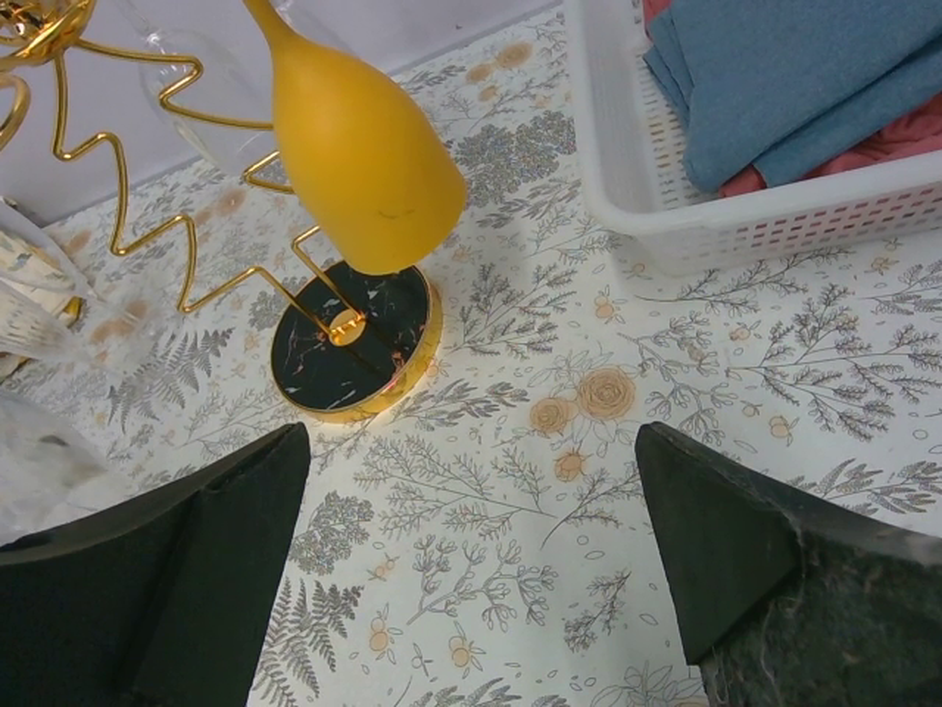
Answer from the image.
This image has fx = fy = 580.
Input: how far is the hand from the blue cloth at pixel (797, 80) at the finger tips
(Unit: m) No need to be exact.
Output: 0.32 m
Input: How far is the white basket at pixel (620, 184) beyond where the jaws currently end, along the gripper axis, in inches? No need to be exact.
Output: 10 in
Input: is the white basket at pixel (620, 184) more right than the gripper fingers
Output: yes
